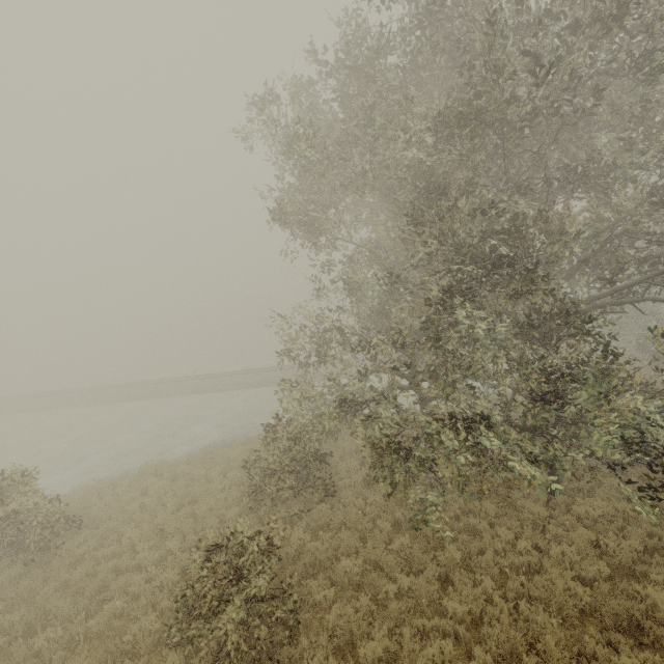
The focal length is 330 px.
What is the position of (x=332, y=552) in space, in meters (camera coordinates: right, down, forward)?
(0.01, 6.16, 9.27)

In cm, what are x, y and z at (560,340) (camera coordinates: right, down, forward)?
(507, 20, 736)

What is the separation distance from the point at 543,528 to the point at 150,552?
11.5 m

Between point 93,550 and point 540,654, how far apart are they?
12.6 m

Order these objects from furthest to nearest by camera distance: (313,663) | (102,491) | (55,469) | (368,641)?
(55,469) → (102,491) → (368,641) → (313,663)

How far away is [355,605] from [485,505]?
189 inches

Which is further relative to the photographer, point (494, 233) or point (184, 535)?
point (184, 535)

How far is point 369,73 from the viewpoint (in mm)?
8297

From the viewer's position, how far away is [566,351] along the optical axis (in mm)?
7910

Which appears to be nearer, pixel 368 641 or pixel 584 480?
pixel 368 641

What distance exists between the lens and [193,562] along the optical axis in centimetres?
711

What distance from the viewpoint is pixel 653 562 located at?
7.70 m

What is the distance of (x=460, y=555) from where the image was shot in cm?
828

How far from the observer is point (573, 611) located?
22.0 feet

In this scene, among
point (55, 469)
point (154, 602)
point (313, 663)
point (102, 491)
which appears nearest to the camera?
point (313, 663)

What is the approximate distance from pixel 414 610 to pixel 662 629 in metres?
4.50

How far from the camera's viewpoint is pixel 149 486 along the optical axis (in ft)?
46.1

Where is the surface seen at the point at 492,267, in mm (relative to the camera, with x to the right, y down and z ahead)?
(3251, -1315, 6734)

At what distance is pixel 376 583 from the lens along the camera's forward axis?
25.7 feet

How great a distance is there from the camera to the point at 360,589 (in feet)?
27.2

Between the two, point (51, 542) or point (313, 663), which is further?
point (51, 542)
